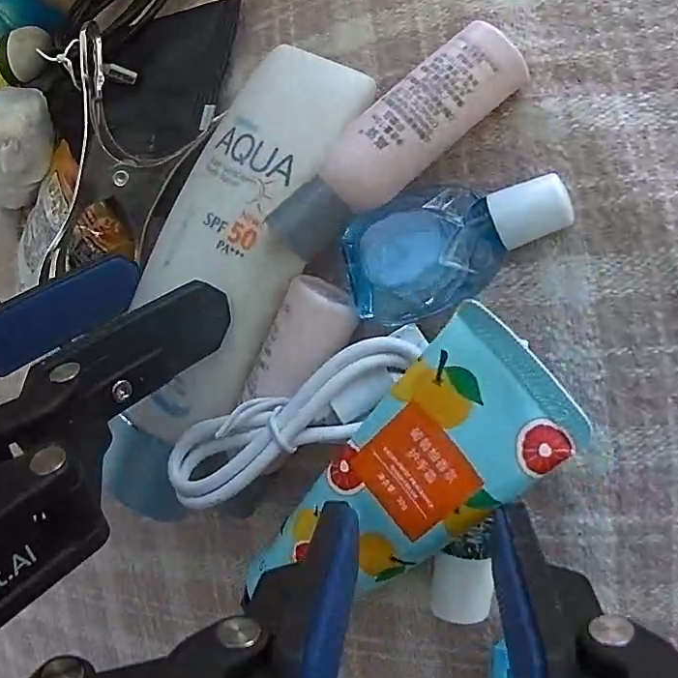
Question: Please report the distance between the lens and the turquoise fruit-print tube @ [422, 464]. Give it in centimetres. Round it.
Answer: 12 cm.

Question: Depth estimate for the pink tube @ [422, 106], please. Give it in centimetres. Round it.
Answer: Somewhere near 13 cm.

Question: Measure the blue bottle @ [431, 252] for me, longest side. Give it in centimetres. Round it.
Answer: Probably 6 cm.

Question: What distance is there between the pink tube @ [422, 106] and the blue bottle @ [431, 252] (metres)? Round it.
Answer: Just about 0.03 m.

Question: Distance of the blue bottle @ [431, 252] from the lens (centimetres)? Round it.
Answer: Maybe 13 cm.

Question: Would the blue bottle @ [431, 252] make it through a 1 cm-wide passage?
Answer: No

